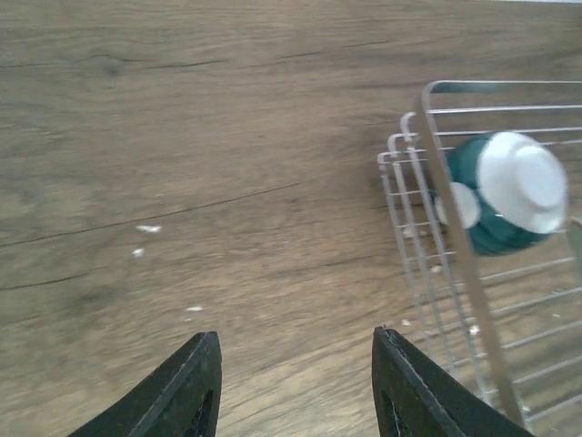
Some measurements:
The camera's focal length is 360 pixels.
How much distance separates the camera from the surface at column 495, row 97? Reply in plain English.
Its depth is about 442 mm.
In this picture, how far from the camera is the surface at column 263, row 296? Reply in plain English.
286 mm or so.
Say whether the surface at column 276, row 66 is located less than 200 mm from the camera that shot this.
No
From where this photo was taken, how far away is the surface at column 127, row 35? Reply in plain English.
It's 316 mm away.
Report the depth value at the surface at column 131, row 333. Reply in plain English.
Its depth is about 251 mm.
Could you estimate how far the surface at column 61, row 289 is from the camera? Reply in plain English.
Roughly 245 mm.
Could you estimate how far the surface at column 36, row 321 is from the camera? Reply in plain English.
The depth is 236 mm.
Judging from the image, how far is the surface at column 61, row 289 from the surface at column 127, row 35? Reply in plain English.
About 225 mm.
